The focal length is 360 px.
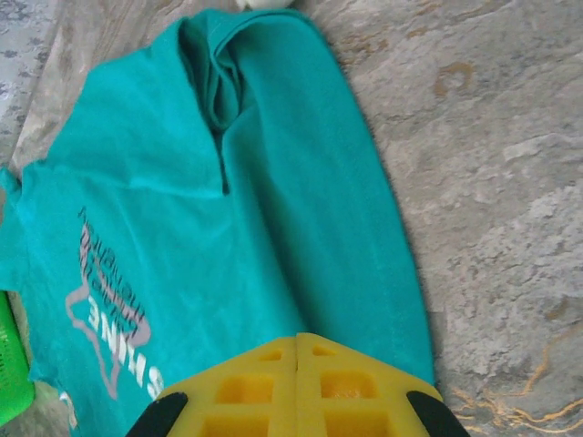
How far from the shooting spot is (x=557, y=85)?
0.379ft

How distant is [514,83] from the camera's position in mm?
122

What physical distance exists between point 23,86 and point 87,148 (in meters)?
0.218

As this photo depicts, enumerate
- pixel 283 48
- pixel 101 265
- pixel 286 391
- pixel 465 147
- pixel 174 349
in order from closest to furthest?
pixel 286 391, pixel 465 147, pixel 283 48, pixel 174 349, pixel 101 265

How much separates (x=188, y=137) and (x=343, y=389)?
176 millimetres

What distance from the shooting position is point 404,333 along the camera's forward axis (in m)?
0.154

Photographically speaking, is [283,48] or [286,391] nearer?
[286,391]

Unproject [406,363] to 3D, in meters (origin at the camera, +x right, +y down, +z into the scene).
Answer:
(0.050, 0.063, 0.154)

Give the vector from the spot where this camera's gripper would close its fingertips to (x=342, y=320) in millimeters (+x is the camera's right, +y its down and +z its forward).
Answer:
(22, 12, 75)

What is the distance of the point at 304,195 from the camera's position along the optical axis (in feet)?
0.562

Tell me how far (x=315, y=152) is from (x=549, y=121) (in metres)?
0.090

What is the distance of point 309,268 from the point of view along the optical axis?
174 mm

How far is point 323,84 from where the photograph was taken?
0.161 metres

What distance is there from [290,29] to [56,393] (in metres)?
0.567

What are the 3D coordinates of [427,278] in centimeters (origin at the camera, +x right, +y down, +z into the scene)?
(5.7, 2.5, 15.0)

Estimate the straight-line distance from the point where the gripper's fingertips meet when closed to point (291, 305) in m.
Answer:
0.082

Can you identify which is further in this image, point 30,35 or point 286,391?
point 30,35

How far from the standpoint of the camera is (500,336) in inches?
5.36

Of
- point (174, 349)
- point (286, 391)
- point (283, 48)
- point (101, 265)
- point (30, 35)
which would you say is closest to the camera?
point (286, 391)

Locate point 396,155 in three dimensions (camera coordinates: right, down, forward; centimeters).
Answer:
(4.4, -2.7, 15.2)

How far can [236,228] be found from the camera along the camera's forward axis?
0.204m

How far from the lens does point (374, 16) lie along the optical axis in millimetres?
149

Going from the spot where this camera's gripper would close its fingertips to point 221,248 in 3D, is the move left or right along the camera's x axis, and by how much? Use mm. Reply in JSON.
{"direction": "left", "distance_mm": 44}

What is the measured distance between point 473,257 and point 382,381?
0.091 meters

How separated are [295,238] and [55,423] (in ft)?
1.838

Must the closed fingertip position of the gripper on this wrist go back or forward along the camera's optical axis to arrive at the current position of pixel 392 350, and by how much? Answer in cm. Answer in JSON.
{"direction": "forward", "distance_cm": 6.3}

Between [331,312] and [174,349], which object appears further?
[174,349]
